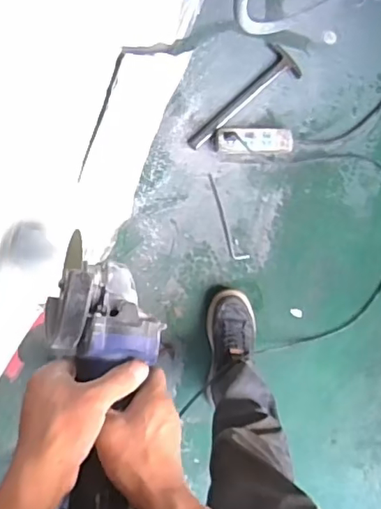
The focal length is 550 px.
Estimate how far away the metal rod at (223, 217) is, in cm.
127.6
